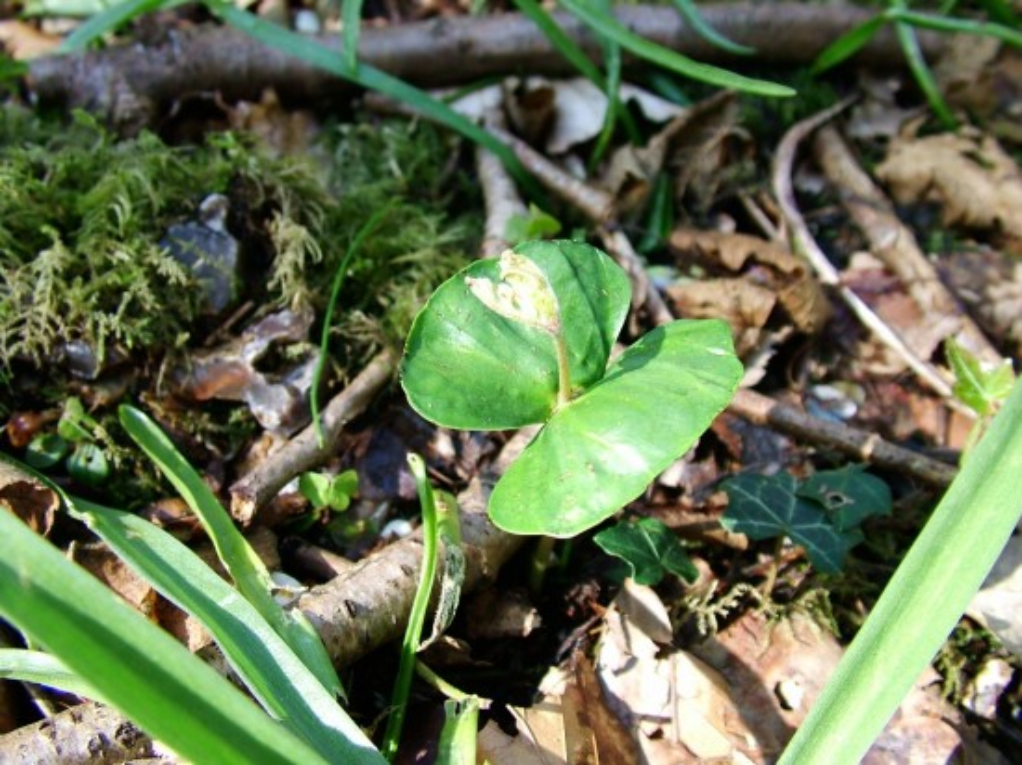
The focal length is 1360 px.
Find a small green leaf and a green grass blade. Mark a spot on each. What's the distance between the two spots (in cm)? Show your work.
Small green leaf: at (619, 431), depth: about 19.2 cm
Green grass blade: at (233, 630), depth: about 19.6 cm
Offset in the image plane: about 6.2 cm
Depth offset = 19.6 - 19.2 = 0.4 cm
Distance = sqrt(offset in the image plane^2 + depth offset^2) = sqrt(6.2^2 + 0.4^2) = 6.2 cm
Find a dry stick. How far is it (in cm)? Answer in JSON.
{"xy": [753, 400], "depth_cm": 26.6}
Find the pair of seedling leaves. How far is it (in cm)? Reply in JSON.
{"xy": [565, 379], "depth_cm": 20.2}
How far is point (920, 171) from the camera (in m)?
0.33
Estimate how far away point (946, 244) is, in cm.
32.5
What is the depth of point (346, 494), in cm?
24.8
